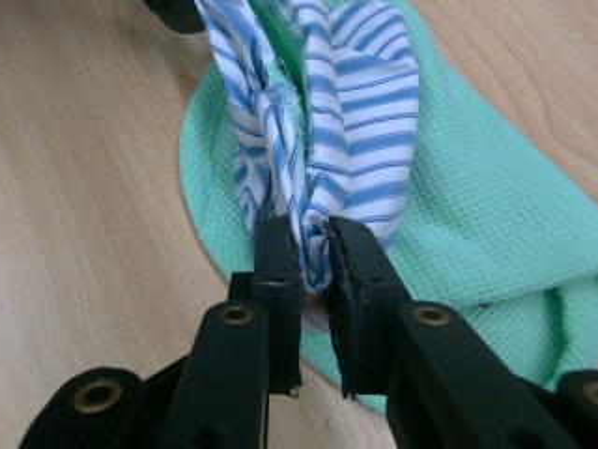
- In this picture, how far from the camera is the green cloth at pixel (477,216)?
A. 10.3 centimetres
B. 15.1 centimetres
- B.
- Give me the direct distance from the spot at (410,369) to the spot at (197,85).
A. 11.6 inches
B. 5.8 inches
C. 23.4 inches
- B.
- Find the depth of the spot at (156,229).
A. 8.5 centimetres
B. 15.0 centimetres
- B.
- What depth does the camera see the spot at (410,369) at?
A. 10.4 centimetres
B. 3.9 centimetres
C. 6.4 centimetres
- C.
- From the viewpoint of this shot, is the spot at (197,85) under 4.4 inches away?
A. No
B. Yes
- A.
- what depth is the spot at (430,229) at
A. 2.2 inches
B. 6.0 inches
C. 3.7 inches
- B.
